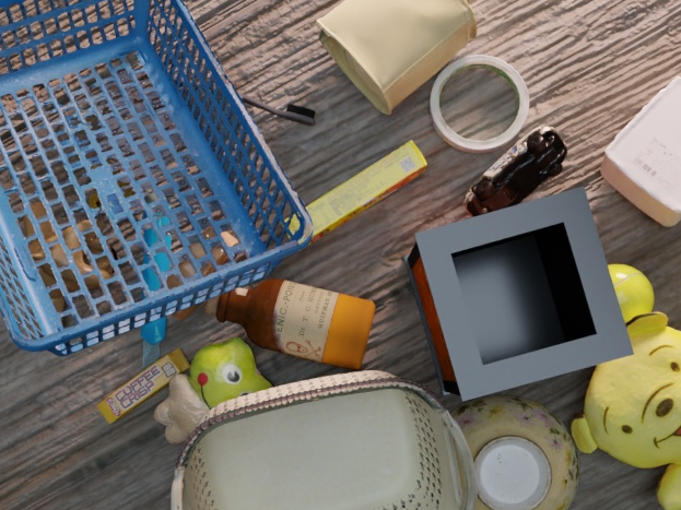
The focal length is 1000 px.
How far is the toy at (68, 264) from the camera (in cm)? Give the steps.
Opposite edges: (37, 198), (85, 318)
True size ≈ 12.3 cm
Size in pixels = sqrt((85 - 37)^2 + (318 - 198)^2) = 129 px
Depth = focal length * true size / size in pixels = 1000 * 12.3 / 129 = 95.3 cm
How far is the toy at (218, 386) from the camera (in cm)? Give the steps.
Opposite edges: (154, 418), (254, 355)
True size ≈ 11.3 cm
Size in pixels = sqrt((254 - 154)^2 + (418 - 355)^2) = 118 px
Depth = focal length * true size / size in pixels = 1000 * 11.3 / 118 = 95.8 cm
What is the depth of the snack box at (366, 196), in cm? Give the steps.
Opposite edges: (312, 222), (422, 153)
True size ≈ 12.5 cm
Size in pixels = sqrt((422 - 312)^2 + (222 - 153)^2) = 130 px
Depth = focal length * true size / size in pixels = 1000 * 12.5 / 130 = 96.2 cm
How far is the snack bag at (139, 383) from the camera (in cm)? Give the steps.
Opposite edges: (102, 415), (185, 356)
True size ≈ 9.9 cm
Size in pixels = sqrt((185 - 102)^2 + (415 - 356)^2) = 102 px
Depth = focal length * true size / size in pixels = 1000 * 9.9 / 102 = 97.1 cm
